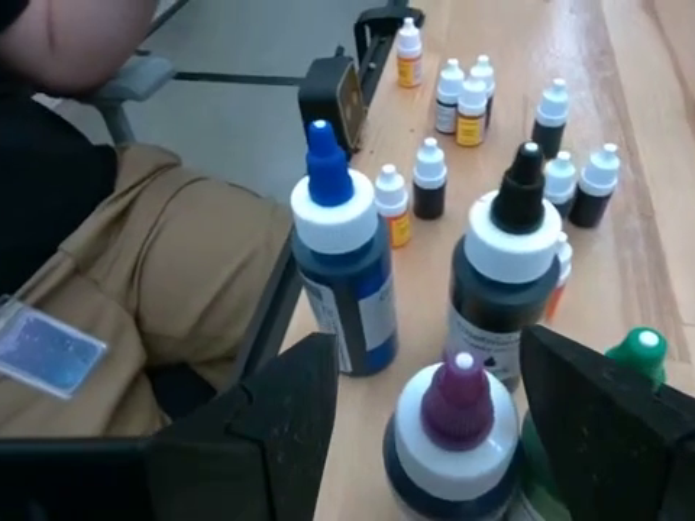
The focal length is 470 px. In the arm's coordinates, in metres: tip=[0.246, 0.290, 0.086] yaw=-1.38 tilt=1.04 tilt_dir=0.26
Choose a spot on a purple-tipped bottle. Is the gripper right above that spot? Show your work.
Purple-tipped bottle: pixel (456, 420)
Where the gripper would land: (441, 466)
Gap right in the image ≈ 0.005 m
Gap up in the image ≈ -0.018 m (as if seen from straight overhead; perspective puts the point's pixel above the landing spot)
Image right, in the arm's axes = (cos(yaw), sin(yaw)) = (cos(-1.38), sin(-1.38)) = (0.190, -0.982)
Image up, in the arm's axes = (-sin(yaw), cos(yaw)) = (0.982, 0.190)
Move = gap right × image right + gap up × image up = 0.005 × (0.190, -0.982) + (-0.018) × (0.982, 0.190) = (-0.017, -0.008) m
Goal = tip + move = (0.246, 0.290) + (-0.017, -0.008) = (0.229, 0.282) m
Length of the move = √((-0.017)² + (-0.008)²) = 0.019 m
Lined up (within 0.02 m)? 0.019 < 0.02, so yes
